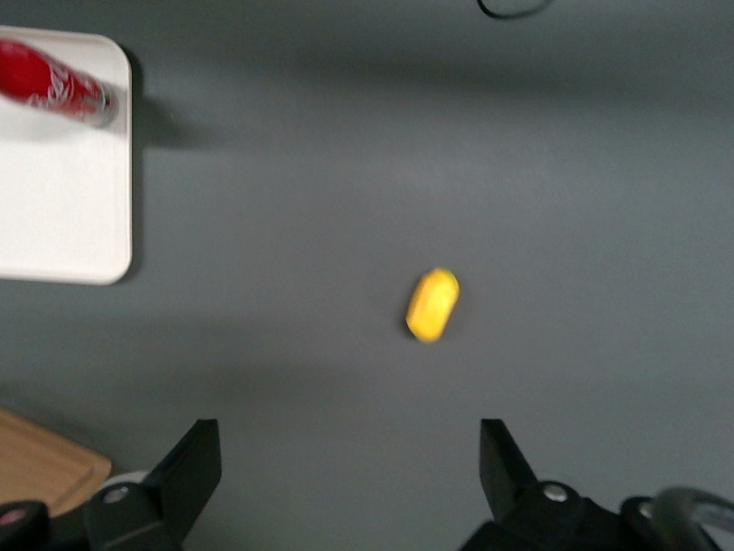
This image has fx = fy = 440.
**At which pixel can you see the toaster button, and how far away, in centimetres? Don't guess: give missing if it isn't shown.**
missing

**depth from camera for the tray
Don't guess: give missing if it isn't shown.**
49.8 cm

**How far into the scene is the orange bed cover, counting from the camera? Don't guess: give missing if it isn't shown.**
missing

